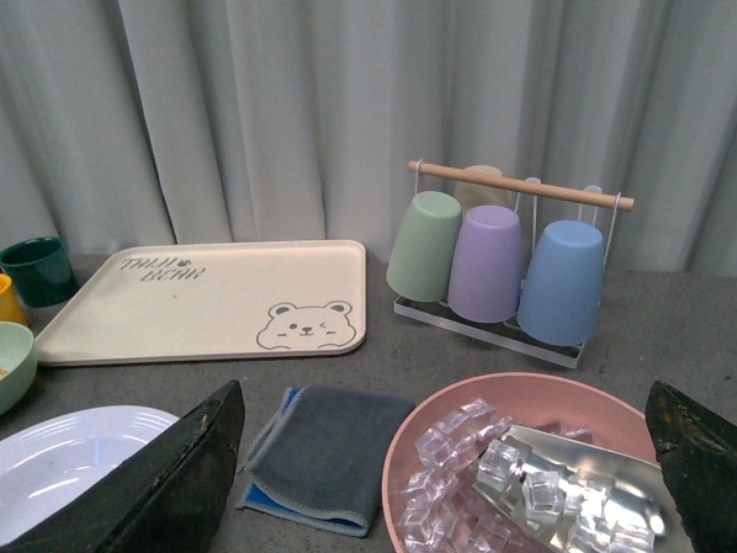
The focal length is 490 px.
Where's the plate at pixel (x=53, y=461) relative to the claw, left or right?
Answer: I'd say left.
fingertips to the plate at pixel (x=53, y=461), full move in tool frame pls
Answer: Move 0.294 m left, 0.263 m down and 0.200 m forward.
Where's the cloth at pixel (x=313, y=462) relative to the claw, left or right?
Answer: I'd say left.
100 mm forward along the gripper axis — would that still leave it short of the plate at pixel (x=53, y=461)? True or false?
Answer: true
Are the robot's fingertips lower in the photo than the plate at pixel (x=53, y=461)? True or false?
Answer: False.
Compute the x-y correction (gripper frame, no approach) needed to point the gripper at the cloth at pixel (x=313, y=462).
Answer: The sideways and vertical offset from the gripper's axis to the cloth at pixel (x=313, y=462) is 0.078 m left and 0.269 m down.
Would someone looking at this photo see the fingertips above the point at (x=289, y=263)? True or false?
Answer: False.
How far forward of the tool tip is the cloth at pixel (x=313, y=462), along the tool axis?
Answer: I'd say 0.207 m.
